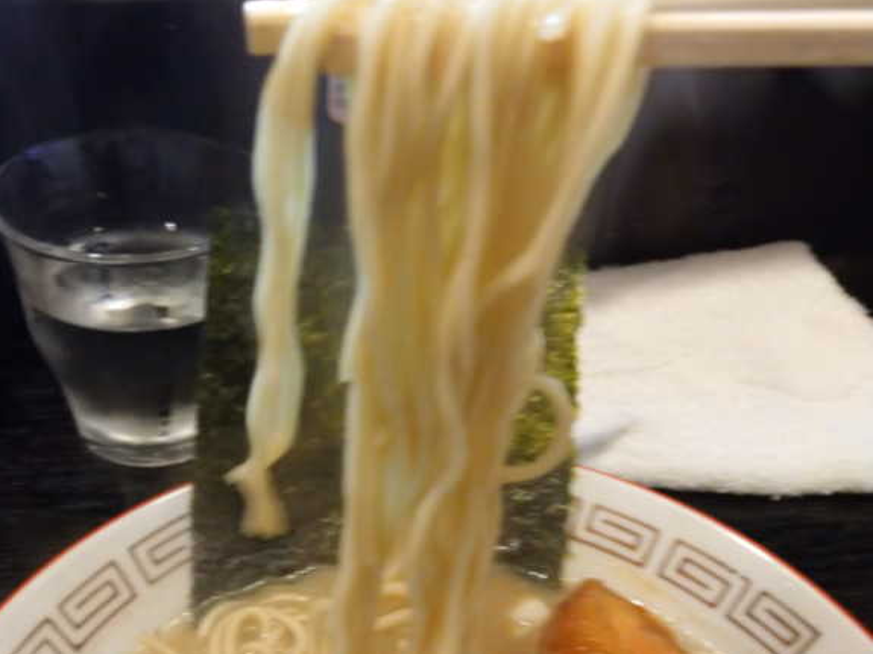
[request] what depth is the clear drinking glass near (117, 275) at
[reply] That's 0.39 meters.
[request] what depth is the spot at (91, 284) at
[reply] That's 0.40 meters.
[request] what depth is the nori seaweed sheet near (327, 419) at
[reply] That's 0.38 meters.
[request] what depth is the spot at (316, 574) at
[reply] That's 0.41 meters.
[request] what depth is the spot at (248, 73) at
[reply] That's 0.43 meters.
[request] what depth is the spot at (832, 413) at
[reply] That's 0.44 meters.
